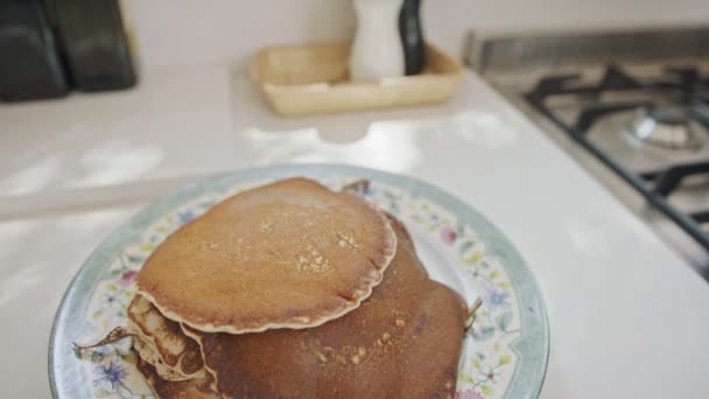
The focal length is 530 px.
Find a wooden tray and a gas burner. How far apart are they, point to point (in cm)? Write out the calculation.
Wooden tray: at (334, 88), depth ≈ 47.5 cm
Gas burner: at (667, 127), depth ≈ 50.9 cm
Gap across the image ≈ 32.3 cm
Depth gap = 50.9 - 47.5 = 3.4 cm
Total distance = sqrt(gap across the image^2 + depth gap^2) = sqrt(32.3^2 + 3.4^2) = 32.5 cm
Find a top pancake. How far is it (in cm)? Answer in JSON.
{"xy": [271, 260], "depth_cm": 27.9}
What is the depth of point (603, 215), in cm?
40.0
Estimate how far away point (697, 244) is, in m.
0.39
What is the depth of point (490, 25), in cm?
59.0
